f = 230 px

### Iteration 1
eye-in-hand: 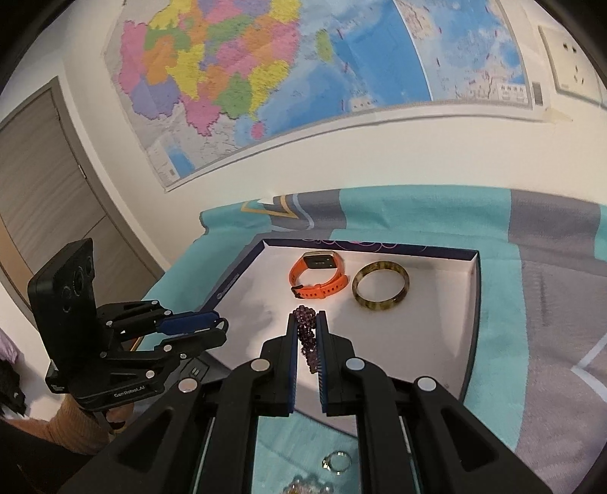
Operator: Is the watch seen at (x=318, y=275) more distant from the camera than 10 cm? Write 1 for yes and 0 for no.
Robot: 1
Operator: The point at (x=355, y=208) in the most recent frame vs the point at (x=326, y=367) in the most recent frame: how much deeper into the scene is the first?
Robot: 26.4 cm

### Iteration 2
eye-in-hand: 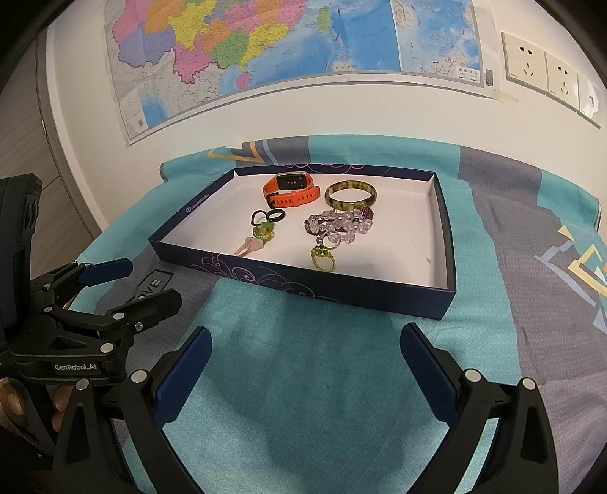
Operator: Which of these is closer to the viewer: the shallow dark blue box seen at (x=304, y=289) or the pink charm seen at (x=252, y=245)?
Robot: the shallow dark blue box
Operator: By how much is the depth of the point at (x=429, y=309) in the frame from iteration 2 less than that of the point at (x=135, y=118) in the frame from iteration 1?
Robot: 33.2 cm
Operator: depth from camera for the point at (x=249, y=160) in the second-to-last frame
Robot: 40.8 cm
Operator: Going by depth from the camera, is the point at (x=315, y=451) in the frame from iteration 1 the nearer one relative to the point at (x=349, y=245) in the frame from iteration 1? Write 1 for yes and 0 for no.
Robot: 1
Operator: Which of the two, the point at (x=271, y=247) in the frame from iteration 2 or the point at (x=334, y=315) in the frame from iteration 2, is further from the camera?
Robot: the point at (x=271, y=247) in the frame from iteration 2
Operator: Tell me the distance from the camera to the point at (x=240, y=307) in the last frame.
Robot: 17.8 cm
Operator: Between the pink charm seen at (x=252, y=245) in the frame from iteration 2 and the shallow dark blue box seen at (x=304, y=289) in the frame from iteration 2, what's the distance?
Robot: 8.2 cm
